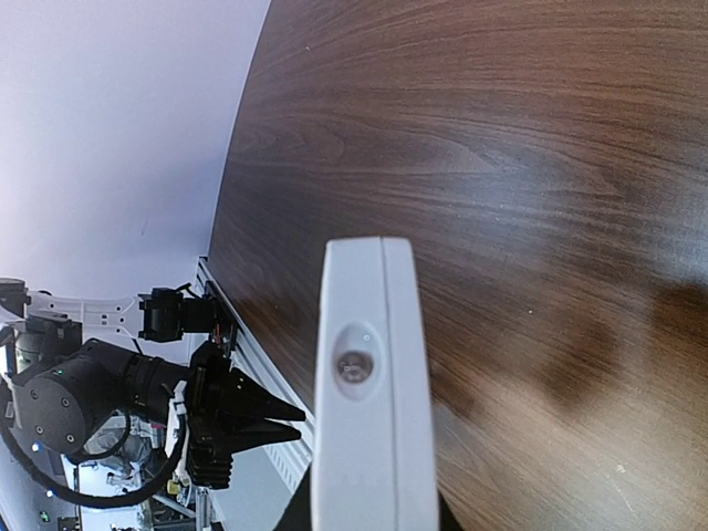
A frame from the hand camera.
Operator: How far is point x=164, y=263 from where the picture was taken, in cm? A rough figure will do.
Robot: Roughly 74 centimetres.
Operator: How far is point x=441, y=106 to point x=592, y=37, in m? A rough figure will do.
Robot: It comes to 0.12 metres.
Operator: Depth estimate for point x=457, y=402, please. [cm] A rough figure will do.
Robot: About 23 centimetres.
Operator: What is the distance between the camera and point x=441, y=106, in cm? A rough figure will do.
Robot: Roughly 26 centimetres from the viewpoint.
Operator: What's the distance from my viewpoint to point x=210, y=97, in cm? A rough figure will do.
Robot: Around 69 centimetres.
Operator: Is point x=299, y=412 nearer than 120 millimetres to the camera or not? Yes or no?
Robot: no
